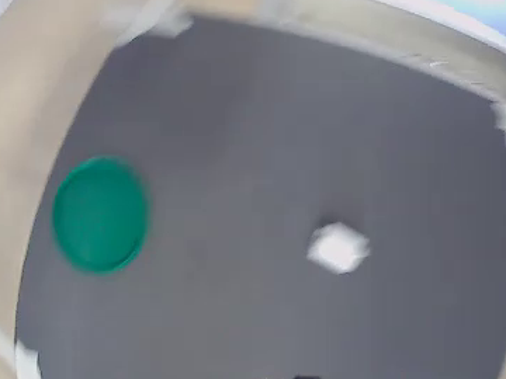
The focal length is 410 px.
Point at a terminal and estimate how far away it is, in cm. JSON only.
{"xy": [338, 247], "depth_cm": 24.9}
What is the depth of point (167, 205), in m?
0.260
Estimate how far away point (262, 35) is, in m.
0.318
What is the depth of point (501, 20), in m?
0.331
